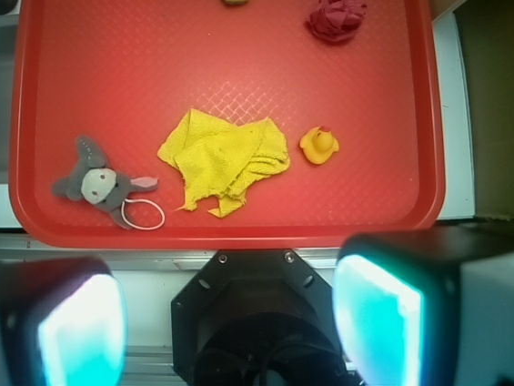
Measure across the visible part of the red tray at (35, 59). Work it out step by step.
Physical span ≈ 41.2 cm
Edge pixels: (13, 99), (438, 99)
Span in the image = 438 - 13 = 425 px
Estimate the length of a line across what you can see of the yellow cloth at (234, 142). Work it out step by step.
Physical span ≈ 9.4 cm
Edge pixels: (185, 183), (265, 117)
Span in the image = √((265 - 185)² + (183 - 117)²) = 104 px
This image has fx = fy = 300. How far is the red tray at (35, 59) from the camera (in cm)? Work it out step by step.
Distance from the camera = focal length × physical span / span in the image = 300 × 41.2 / 425 = 29.1 cm
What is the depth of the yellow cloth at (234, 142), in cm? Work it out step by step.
Distance from the camera = focal length × physical span / span in the image = 300 × 9.4 / 104 = 27.1 cm
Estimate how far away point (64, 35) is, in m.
0.290
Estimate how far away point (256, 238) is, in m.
0.268
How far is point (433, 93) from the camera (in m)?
0.286
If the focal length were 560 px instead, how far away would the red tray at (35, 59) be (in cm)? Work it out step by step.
Distance from the camera = focal length × physical span / span in the image = 560 × 41.2 / 425 = 54.3 cm
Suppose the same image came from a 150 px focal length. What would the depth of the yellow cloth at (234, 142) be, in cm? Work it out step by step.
Distance from the camera = focal length × physical span / span in the image = 150 × 9.4 / 104 = 13.6 cm
